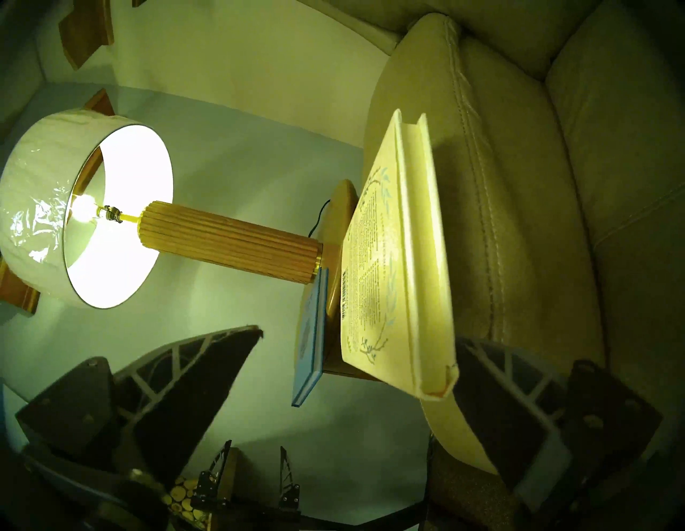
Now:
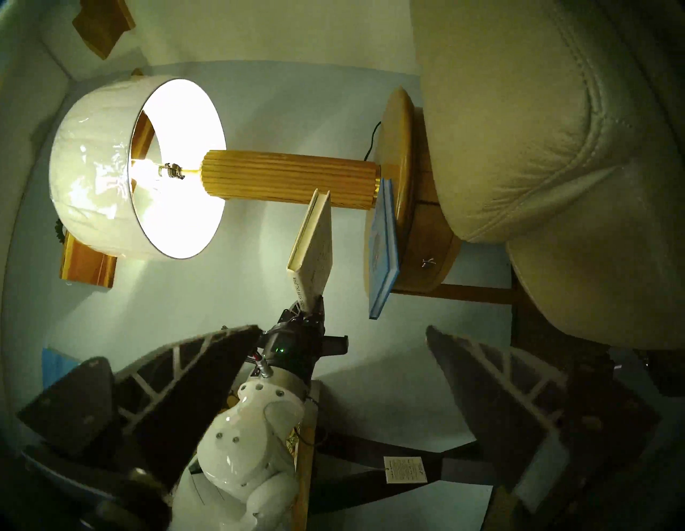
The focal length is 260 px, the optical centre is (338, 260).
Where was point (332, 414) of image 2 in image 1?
[247, 484]
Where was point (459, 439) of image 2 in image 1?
[376, 511]
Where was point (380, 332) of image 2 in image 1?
[304, 401]
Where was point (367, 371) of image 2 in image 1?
[287, 441]
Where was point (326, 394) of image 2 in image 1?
[242, 462]
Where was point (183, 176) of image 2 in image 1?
[121, 221]
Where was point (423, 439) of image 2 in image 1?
[339, 512]
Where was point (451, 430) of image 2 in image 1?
[369, 501]
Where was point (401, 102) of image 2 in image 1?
[344, 201]
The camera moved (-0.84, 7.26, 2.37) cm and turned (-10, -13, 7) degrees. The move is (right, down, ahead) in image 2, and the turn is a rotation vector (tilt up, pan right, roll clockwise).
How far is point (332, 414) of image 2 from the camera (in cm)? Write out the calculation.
In image 1: (247, 484)
Lens distortion: too large to triangulate
Estimated depth ≈ 86.5 cm
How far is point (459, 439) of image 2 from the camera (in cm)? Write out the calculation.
In image 1: (376, 511)
Lens distortion: too large to triangulate
Estimated depth ≈ 86.2 cm
